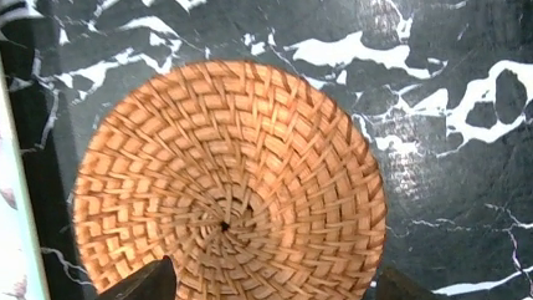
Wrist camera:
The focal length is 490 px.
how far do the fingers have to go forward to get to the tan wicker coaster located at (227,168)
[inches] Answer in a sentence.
That'd be 1.4in.
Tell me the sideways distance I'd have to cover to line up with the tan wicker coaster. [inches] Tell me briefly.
About 0.6in left, I think.
